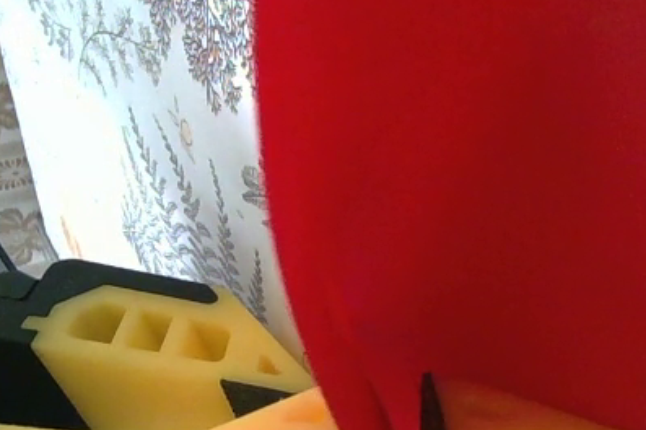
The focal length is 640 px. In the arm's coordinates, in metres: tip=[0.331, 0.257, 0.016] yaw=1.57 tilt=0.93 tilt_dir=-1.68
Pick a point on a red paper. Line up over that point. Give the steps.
Red paper: at (581, 26)
Going straight down, the gripper lands at: (401, 406)
Offset right in the image ≈ 0.022 m
Offset up in the image ≈ 0.057 m
Image right, in the arm's axes = (cos(yaw), sin(yaw)) = (cos(1.57), sin(1.57)) = (0.001, 1.000)
Image up, in the arm's axes = (-sin(yaw), cos(yaw)) = (-1.000, 0.001)
Move = offset right × image right + offset up × image up = 0.022 × (0.001, 1.000) + 0.057 × (-1.000, 0.001) = (-0.057, 0.022) m
Goal = tip + move = (0.331, 0.257) + (-0.057, 0.022) = (0.274, 0.279) m
Distance to move = √((-0.057)² + 0.022²) = 0.061 m
Lined up to begin with (within 0.02 m)? 0.061 ≥ 0.02, so no
